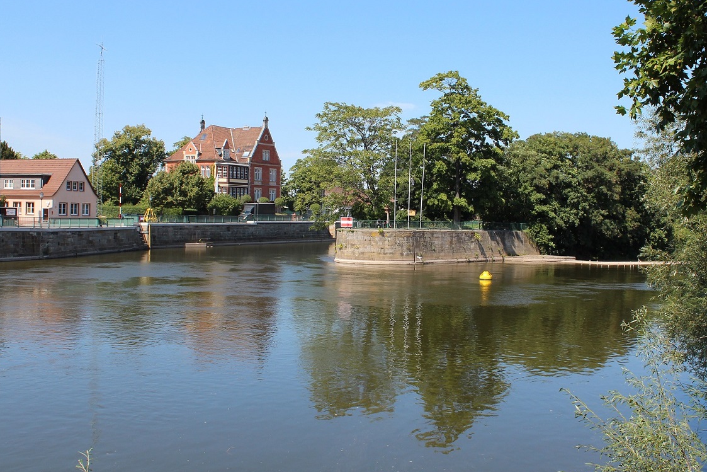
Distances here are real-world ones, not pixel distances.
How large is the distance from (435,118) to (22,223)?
31.1m

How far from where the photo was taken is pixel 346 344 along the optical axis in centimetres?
2082

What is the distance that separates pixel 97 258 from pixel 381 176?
77.0 feet

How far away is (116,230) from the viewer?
55.2m

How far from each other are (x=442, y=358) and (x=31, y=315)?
14.9 m

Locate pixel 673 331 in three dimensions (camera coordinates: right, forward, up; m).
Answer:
(7.17, 15.24, -2.14)

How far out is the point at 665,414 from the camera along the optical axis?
29.3 ft

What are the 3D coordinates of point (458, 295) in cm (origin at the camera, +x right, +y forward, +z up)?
(502, 3276, -283)

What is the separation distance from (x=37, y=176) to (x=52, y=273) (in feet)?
94.5

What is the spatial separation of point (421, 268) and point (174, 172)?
34.6 metres

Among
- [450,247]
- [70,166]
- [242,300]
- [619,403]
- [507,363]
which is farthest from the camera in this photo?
[70,166]

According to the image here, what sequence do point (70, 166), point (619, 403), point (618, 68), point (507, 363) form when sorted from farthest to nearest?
point (70, 166), point (507, 363), point (619, 403), point (618, 68)

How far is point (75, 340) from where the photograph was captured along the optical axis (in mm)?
20530

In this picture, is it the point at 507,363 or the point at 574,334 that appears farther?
the point at 574,334

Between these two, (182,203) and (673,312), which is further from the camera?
(182,203)

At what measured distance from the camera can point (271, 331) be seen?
22851 millimetres

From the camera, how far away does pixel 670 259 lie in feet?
54.9

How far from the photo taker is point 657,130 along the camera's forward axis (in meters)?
9.71

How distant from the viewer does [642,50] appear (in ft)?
31.6

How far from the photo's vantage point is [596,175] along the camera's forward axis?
188 ft

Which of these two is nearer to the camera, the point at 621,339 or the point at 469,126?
the point at 621,339

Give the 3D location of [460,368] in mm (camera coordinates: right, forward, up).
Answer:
(2802, 17925, -3467)

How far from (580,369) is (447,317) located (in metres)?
8.21
